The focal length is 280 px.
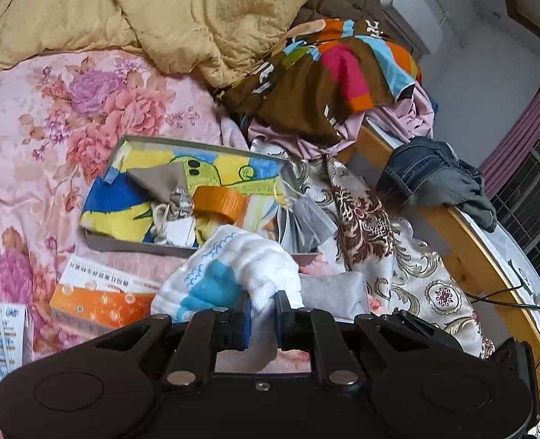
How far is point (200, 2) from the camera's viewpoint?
629 millimetres

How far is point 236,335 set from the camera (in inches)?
3.98

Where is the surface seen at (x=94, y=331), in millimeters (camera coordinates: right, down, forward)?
(-193, 122, 241)

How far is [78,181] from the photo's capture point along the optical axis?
0.373m

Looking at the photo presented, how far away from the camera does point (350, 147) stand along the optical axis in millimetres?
656

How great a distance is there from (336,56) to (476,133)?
2399mm

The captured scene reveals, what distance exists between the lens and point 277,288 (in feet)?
0.469

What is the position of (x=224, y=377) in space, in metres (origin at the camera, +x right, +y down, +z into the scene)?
(-0.011, 0.039, 0.060)

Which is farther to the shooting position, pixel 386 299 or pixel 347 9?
pixel 347 9

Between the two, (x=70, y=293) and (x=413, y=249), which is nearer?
(x=70, y=293)

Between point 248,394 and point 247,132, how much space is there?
0.636 m

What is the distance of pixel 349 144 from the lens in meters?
0.638

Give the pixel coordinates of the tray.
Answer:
(143, 246)

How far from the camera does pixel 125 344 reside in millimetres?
73

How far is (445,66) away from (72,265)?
3.095 meters

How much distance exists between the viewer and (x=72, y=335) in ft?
0.757

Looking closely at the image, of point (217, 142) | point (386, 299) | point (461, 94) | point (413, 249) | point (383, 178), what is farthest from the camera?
point (461, 94)

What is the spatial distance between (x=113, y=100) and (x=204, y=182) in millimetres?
284
